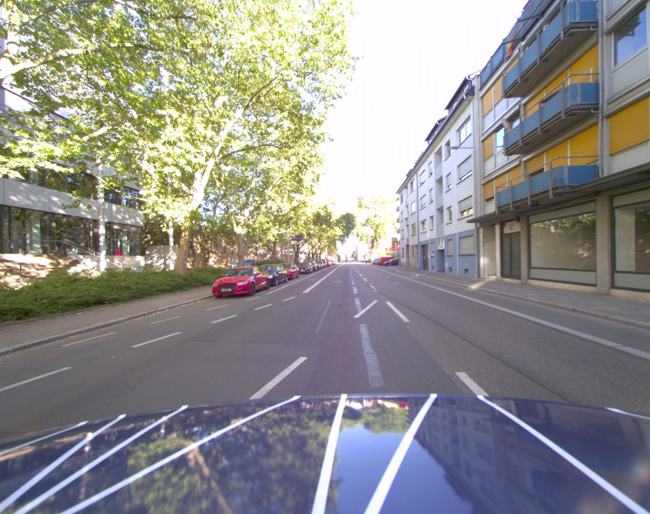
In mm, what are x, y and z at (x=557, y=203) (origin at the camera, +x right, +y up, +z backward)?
(9157, 2085, -9718)

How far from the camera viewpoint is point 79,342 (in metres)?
6.72

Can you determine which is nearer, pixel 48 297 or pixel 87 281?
pixel 48 297

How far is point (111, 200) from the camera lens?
26337mm

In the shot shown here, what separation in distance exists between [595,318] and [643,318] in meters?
0.91

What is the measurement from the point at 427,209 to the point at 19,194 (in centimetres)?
3250

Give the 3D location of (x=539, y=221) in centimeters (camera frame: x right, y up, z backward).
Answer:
(983, 161, -1136)

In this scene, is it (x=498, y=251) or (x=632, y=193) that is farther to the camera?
(x=498, y=251)

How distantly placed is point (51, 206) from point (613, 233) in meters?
32.1

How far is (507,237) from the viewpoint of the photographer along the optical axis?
44.6 feet

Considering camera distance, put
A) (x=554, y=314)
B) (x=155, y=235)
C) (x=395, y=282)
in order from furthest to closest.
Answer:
1. (x=155, y=235)
2. (x=395, y=282)
3. (x=554, y=314)

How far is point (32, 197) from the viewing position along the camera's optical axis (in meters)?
19.8

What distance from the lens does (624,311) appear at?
660cm

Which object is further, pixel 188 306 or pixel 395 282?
pixel 395 282

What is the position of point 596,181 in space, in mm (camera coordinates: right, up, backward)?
(9232, 2553, -8332)

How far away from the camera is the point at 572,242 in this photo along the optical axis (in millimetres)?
11837

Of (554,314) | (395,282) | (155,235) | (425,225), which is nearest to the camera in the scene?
(554,314)

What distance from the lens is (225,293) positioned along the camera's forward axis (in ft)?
39.7

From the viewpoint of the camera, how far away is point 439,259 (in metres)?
25.2

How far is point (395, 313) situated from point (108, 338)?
748 cm

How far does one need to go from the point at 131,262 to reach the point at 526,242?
32851 millimetres

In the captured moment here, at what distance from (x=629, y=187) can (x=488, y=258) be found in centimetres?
902

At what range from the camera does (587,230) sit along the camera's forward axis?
11752 mm
